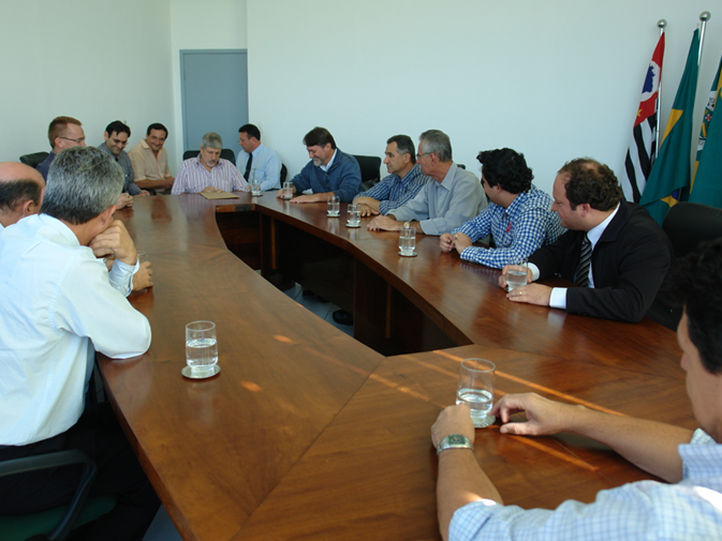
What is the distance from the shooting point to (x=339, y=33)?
20.4ft

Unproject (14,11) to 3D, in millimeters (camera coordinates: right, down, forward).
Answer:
(-3121, -2338, 4827)

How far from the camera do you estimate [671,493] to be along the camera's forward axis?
2.22 ft

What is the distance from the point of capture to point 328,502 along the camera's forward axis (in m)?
0.94

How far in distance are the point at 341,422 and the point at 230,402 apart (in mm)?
283

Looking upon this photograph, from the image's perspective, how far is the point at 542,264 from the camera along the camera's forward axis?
2.49m

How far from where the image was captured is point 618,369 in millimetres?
1528

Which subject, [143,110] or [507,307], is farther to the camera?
[143,110]

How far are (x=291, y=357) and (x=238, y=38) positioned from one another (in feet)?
22.2

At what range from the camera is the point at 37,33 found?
509cm

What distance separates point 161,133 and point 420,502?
20.4 feet

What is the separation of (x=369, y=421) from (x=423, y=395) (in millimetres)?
185

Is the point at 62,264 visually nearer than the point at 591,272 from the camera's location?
Yes

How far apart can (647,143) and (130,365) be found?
444 centimetres

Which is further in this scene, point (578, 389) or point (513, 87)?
point (513, 87)

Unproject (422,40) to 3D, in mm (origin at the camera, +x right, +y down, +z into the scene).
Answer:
(646, -2440, 5712)

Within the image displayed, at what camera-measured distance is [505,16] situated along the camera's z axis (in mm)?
5148

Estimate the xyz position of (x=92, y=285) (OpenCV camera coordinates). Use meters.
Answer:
(-0.69, 0.04, 1.39)

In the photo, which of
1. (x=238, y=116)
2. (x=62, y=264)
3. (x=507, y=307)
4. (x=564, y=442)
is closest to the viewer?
(x=564, y=442)

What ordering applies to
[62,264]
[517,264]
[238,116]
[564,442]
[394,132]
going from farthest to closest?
1. [238,116]
2. [394,132]
3. [517,264]
4. [62,264]
5. [564,442]

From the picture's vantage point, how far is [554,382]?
4.64 ft

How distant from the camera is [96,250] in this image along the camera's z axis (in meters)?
1.87

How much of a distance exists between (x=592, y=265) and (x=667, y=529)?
173 centimetres
